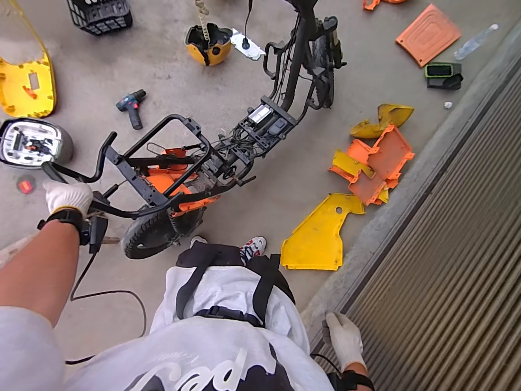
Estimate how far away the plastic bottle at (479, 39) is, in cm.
127.8
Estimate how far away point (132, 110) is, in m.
1.296
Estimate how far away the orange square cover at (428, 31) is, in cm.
138.4
